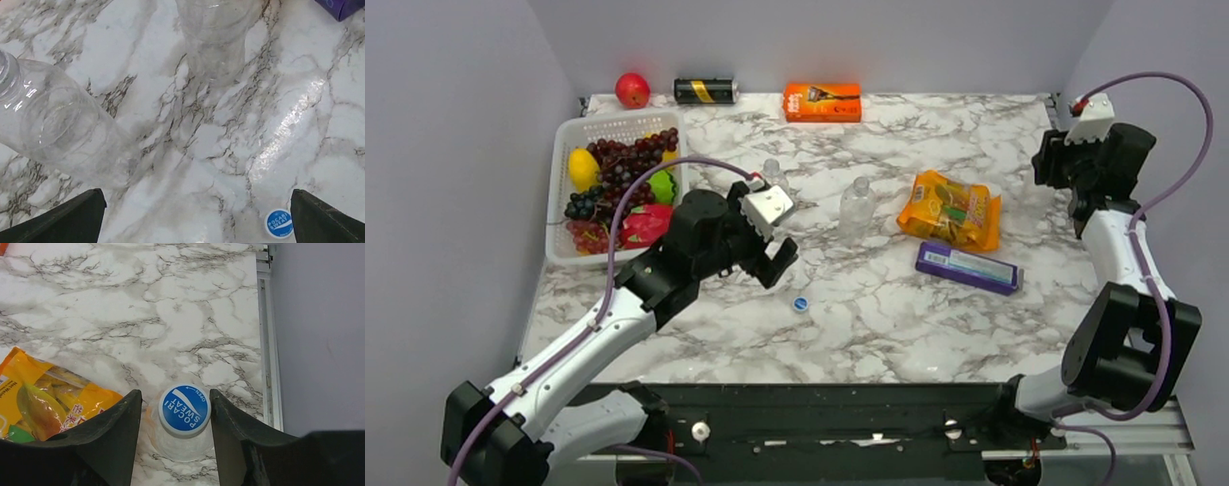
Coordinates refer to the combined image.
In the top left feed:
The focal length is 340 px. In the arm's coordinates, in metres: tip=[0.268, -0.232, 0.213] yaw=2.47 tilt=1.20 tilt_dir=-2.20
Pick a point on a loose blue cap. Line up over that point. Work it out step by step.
Loose blue cap: pixel (280, 223)
Where the gripper would land: (226, 235)
Offset right in the image: about 0.052 m
Offset up in the image: about 0.009 m
Image right, in the arm's axes = (cos(yaw), sin(yaw)) = (cos(2.47), sin(2.47)) = (-0.783, 0.622)
Image up, in the arm's axes = (-sin(yaw), cos(yaw)) = (-0.622, -0.783)
Move = offset right * image right + offset up * image up = 0.052 * (-0.783, 0.622) + 0.009 * (-0.622, -0.783) = (-0.046, 0.025) m
Target = tip + move = (0.268, -0.232) + (-0.046, 0.025) = (0.222, -0.207) m
Distance to move = sqrt((-0.046)^2 + 0.025^2) = 0.052 m
Lined up already (within 0.02 m)? 0.052 >= 0.02, so no
